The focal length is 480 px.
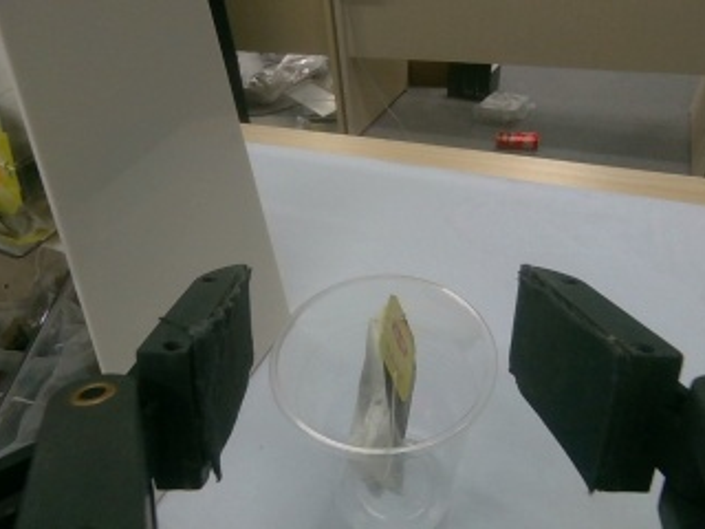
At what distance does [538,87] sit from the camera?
202.1 centimetres

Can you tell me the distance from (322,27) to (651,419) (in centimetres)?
174.9

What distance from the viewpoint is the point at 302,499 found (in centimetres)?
21.0

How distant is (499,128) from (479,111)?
0.460 ft

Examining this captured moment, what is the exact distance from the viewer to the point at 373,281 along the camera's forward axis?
17.3 centimetres

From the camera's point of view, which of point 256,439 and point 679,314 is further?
point 679,314

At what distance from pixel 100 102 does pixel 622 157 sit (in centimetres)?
171.2

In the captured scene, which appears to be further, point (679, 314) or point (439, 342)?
point (679, 314)

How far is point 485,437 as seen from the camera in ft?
0.736

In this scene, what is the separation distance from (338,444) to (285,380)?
28 millimetres

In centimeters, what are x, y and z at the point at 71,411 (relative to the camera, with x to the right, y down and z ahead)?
(-3.6, 1.9, 5.9)

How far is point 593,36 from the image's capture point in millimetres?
1288

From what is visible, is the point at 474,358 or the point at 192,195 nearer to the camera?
the point at 474,358

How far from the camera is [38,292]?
24.3 cm

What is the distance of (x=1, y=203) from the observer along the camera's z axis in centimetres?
14.0

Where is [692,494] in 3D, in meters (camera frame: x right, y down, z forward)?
(0.044, 0.030, 0.063)

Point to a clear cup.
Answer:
(384, 386)

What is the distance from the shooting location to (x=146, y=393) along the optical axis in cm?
6.9
